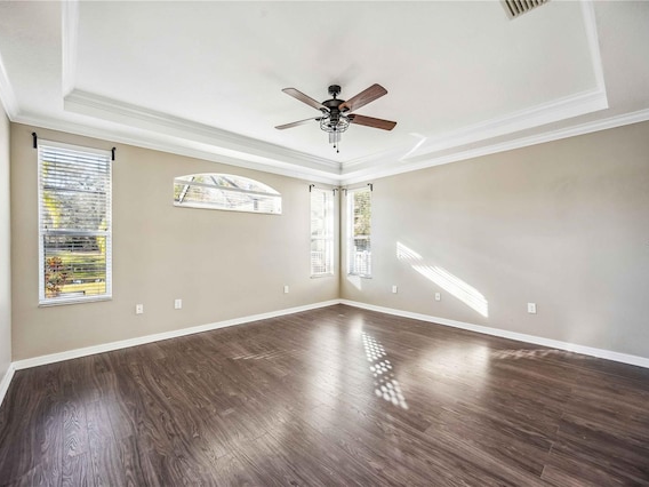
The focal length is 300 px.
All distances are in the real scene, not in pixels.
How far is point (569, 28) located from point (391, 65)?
3.95 ft

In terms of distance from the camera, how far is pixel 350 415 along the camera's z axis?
221cm

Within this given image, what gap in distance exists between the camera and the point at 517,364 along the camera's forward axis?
316 cm

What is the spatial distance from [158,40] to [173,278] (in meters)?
2.81

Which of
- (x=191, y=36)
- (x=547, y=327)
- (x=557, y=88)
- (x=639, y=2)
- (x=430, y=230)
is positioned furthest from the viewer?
(x=430, y=230)

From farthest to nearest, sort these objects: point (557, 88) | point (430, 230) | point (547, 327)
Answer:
1. point (430, 230)
2. point (547, 327)
3. point (557, 88)

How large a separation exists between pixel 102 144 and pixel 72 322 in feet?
6.75

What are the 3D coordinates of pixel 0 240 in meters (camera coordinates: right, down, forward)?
(-2.78, -0.02, 2.52)

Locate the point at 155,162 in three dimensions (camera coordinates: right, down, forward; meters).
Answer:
(-2.20, -1.05, 3.87)

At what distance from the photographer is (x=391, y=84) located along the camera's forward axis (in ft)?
9.16

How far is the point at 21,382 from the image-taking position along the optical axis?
268 centimetres

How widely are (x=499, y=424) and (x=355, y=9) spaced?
9.69 feet

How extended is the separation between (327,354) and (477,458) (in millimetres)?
1870

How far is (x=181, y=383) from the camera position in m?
2.69

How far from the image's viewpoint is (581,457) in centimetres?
179

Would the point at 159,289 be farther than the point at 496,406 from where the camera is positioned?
Yes

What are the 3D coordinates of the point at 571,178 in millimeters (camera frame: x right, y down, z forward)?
(2895, -755, 3532)

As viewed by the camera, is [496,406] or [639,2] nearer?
[639,2]

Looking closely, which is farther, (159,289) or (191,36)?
(159,289)

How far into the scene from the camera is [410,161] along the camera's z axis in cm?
487

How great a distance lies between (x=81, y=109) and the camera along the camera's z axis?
296 centimetres

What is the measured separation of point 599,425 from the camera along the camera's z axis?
2.10 metres

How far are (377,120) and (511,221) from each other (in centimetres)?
243
